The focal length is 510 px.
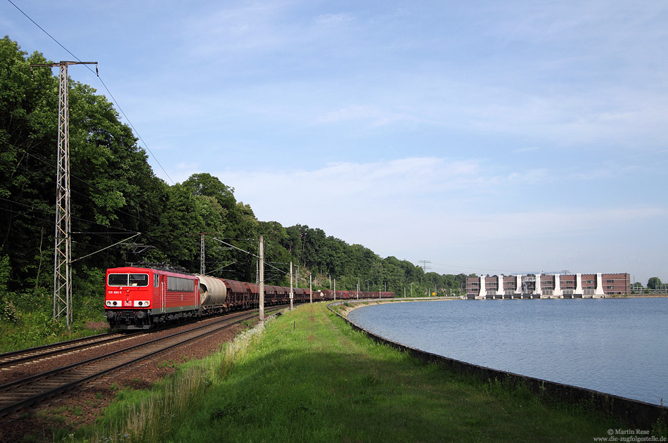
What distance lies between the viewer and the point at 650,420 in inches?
359

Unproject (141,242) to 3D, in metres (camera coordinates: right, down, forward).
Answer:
(-22.07, 2.46, 58.25)

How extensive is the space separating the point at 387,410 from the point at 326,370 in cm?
595

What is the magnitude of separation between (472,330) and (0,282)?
1808 inches

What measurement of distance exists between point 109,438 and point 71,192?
37.9m

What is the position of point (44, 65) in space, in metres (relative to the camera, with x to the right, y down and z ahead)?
(-16.12, -8.67, 28.27)

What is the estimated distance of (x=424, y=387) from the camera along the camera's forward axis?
561 inches

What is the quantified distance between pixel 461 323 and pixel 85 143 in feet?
175

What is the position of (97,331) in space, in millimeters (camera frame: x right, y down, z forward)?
(-14359, 6678, 30797)

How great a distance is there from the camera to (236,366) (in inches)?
730

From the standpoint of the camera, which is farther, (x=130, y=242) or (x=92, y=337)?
(x=130, y=242)

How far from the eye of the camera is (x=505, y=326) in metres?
64.4

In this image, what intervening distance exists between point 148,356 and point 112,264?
34296mm

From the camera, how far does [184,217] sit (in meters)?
68.0

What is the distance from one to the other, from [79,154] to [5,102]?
6169 mm

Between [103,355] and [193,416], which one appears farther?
[103,355]

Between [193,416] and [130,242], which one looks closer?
[193,416]

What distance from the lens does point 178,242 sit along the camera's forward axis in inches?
2522

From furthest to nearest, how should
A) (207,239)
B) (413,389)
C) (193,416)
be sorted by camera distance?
(207,239), (413,389), (193,416)

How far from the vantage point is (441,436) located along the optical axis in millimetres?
9352

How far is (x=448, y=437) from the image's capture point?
9.30 m

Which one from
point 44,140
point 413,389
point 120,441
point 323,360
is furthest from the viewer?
point 44,140

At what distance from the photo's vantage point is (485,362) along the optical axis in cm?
3077
